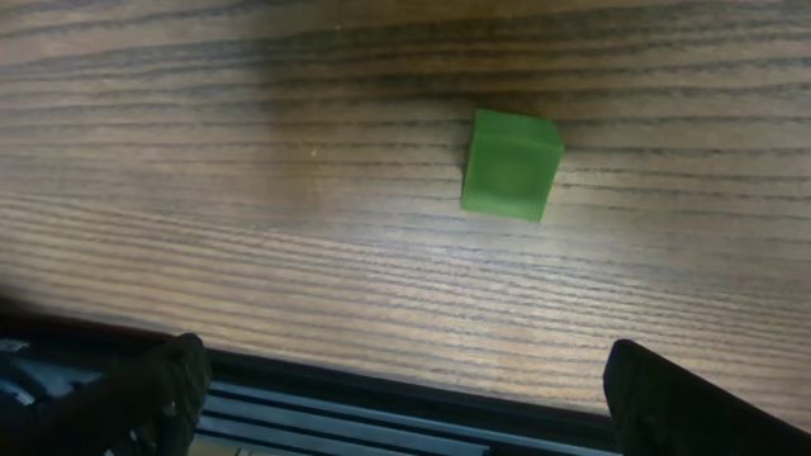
[request] Homework: in the wrist camera image, how far above or below the gripper axis is the green cube?
[reply] Up by 0.039 m
[request] The green cube: how far in front of the fingers, along the direction the hand points?
[reply] 0.045 m
[request] How far left or right should I steer the arm to line up with the green cube?
[reply] Right by 0.032 m
